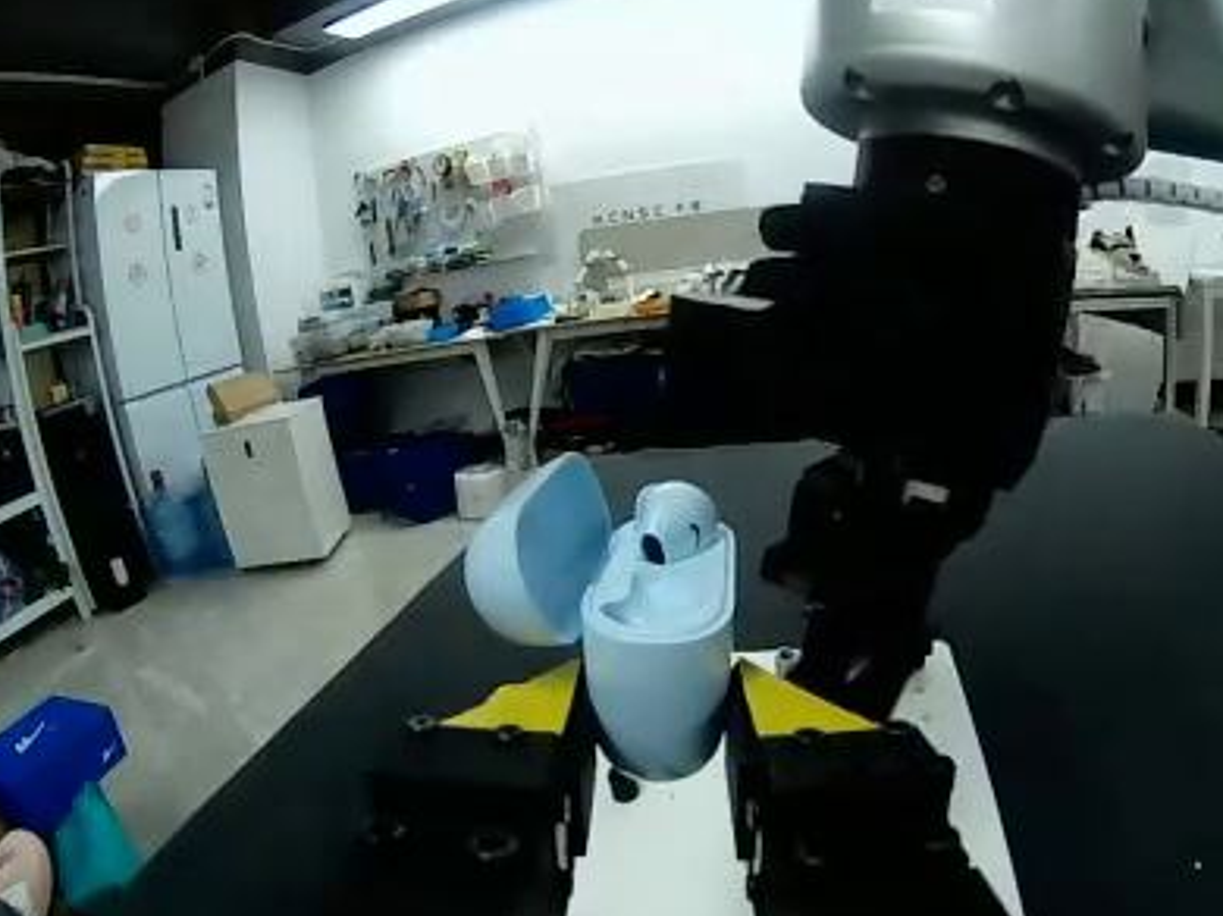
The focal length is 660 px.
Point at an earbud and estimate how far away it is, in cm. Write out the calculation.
Position in the image: (675, 512)
Opposite edges: (638, 522), (716, 522)
Apparent span = 716 - 638 = 78 px
Actual span: about 1.4 cm
Distance from the camera = focal length * actual span / apparent span = 660 * 1.4 / 78 = 11.8 cm
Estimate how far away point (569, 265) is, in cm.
317.5
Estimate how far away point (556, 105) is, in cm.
303.3
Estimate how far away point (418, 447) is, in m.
2.749
